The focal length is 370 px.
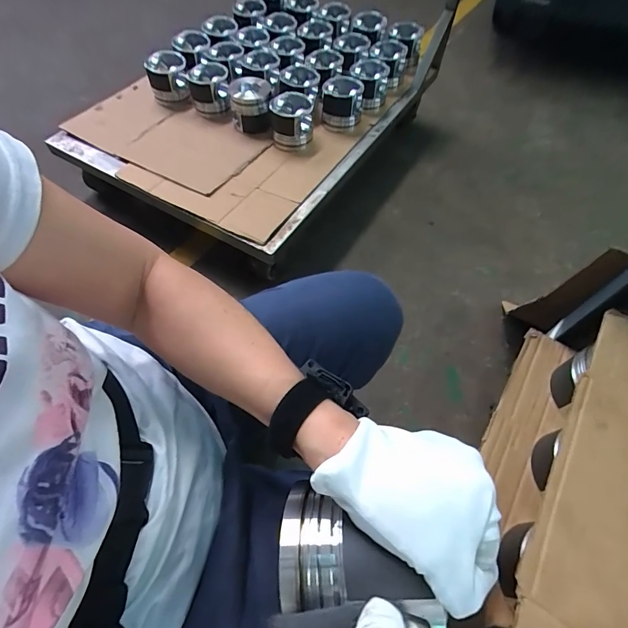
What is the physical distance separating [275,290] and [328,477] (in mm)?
284

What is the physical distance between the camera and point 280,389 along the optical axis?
0.828 feet

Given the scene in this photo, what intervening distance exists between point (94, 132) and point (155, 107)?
0.190 m

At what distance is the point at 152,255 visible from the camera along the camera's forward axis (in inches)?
11.56

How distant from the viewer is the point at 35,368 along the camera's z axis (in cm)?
18.8

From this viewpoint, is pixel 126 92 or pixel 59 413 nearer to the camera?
pixel 59 413

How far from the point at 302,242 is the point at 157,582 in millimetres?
809

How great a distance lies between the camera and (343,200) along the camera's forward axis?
3.510 feet

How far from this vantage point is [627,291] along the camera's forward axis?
483 millimetres

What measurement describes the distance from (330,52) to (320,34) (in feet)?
0.274

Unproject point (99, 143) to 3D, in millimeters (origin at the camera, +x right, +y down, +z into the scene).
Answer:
(-531, -423, 926)

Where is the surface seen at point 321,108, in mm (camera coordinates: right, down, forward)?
(22, -590, 1071)

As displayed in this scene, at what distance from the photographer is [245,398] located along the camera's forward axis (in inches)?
10.35

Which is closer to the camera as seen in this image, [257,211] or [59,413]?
[59,413]

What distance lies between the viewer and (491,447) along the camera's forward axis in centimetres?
51.5

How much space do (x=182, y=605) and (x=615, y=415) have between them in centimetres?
49.1

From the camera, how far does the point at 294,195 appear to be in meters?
0.892

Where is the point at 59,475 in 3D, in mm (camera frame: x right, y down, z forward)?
(-134, 85, 196)

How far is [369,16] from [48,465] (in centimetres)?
139.3

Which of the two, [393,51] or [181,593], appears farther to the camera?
[393,51]

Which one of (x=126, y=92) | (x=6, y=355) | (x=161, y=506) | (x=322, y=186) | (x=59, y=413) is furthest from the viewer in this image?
(x=126, y=92)

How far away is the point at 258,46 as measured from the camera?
3.352 feet

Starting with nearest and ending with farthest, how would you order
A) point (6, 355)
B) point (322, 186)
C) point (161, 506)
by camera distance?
point (6, 355), point (161, 506), point (322, 186)
